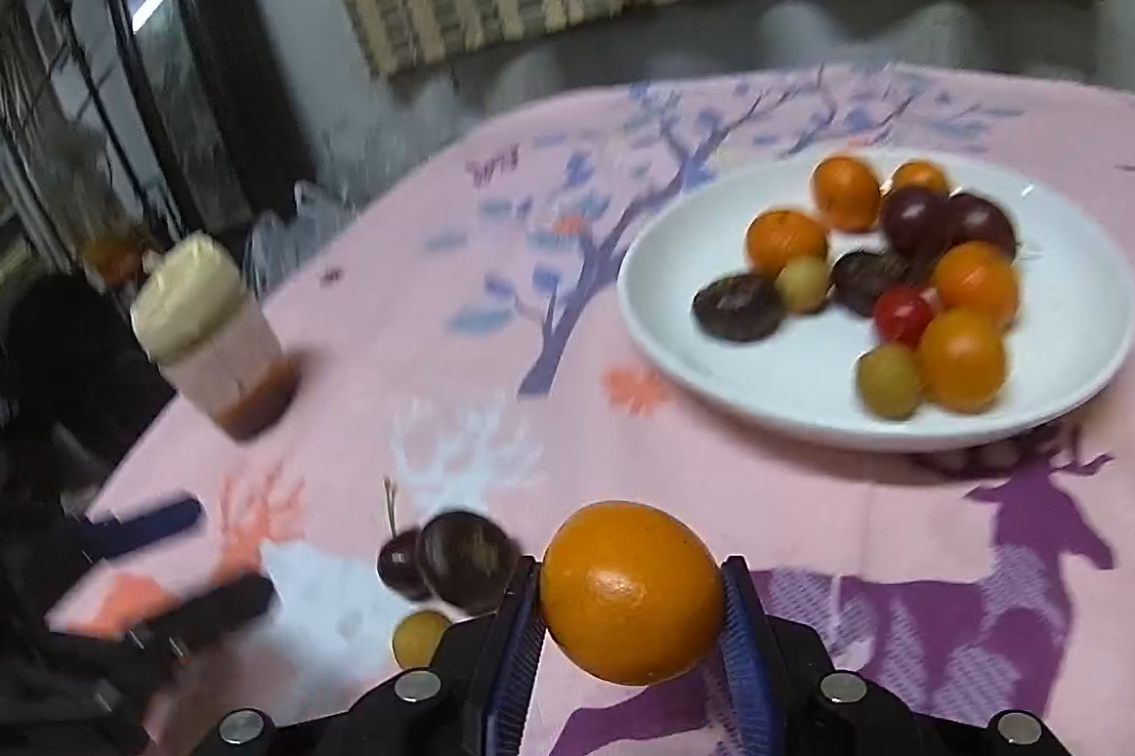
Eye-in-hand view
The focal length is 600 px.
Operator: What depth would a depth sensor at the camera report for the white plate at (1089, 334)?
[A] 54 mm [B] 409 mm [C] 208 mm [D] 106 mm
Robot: [C]
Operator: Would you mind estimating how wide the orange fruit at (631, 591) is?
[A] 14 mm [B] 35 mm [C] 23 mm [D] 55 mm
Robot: [B]
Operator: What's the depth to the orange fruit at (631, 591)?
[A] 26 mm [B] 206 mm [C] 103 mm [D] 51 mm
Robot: [C]
